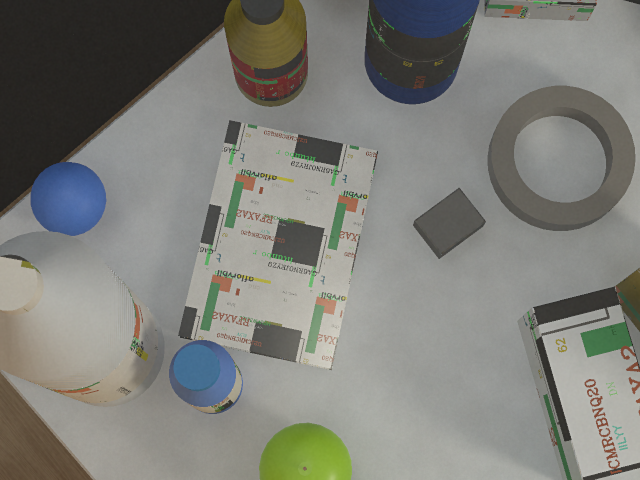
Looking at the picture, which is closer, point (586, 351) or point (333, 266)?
point (586, 351)

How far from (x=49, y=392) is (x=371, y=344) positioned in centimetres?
24.8

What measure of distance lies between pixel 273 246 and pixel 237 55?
15.2cm

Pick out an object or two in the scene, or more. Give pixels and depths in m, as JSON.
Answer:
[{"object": "ball", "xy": [68, 198], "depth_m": 0.945}]

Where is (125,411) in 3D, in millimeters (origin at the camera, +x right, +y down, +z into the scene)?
(-147, 130, 969)

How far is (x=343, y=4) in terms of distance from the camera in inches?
40.66

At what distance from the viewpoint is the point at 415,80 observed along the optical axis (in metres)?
0.957

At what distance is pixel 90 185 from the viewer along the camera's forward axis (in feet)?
3.133

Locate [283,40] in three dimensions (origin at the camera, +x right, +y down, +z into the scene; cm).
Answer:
(-2.6, -14.0, 90.0)

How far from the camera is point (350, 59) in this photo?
1024 mm

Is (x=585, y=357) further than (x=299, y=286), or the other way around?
(x=299, y=286)

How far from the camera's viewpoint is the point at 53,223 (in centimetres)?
95.2

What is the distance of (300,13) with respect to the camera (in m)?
0.910

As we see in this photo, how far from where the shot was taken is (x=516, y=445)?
963 millimetres

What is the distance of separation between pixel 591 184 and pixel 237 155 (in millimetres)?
278

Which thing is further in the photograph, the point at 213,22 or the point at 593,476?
the point at 213,22

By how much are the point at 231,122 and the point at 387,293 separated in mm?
181

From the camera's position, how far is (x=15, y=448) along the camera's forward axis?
5.833ft
